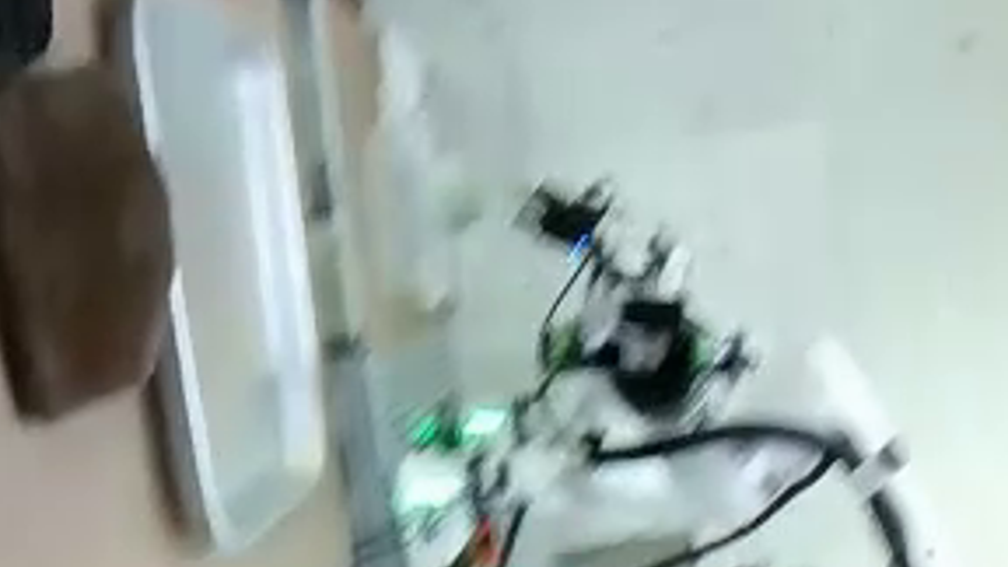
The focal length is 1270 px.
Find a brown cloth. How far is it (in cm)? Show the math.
Location: (71, 201)
Edges: (50, 76), (102, 397)
Apparent size = sqrt((102 - 50)^2 + (397 - 76)^2) = 325 px
Real size: about 16.7 cm
Depth = focal length * real size / apparent size = 1270 * 16.7 / 325 = 65.3 cm
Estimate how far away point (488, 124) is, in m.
4.155
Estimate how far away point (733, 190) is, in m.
3.979
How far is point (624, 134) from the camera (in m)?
4.048
